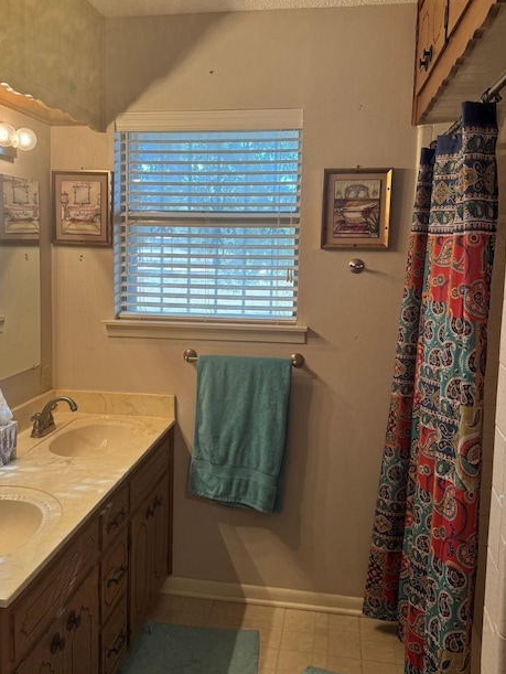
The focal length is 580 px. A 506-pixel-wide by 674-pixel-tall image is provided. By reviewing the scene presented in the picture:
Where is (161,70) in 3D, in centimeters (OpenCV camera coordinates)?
(-39, -114, 239)

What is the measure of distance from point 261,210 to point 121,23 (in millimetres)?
1001

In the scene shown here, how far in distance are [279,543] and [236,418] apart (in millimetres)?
602

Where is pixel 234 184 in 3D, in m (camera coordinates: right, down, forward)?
(-0.08, -0.66, 2.45)

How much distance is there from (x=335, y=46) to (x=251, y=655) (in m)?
2.43

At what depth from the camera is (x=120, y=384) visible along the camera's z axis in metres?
2.60

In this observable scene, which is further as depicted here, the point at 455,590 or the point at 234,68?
the point at 234,68

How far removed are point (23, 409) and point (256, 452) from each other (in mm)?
983

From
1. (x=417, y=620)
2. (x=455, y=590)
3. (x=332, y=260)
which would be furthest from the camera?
(x=332, y=260)

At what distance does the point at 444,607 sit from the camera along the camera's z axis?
1627 millimetres

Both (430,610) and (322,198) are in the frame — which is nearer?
(430,610)

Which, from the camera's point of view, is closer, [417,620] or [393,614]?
[417,620]

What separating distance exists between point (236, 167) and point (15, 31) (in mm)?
1019

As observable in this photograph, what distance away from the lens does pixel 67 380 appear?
8.60ft

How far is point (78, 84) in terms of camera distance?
218 cm

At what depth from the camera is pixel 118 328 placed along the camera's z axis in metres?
2.55

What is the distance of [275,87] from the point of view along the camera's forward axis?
2345mm

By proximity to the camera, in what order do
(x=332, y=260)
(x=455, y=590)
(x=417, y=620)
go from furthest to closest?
(x=332, y=260)
(x=417, y=620)
(x=455, y=590)

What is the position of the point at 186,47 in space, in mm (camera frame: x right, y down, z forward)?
(-280, -1224, 2361)

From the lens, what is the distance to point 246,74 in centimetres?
235

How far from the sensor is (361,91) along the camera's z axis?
7.57 feet

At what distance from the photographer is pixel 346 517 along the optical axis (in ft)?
8.44

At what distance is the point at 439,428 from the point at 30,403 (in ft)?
5.28
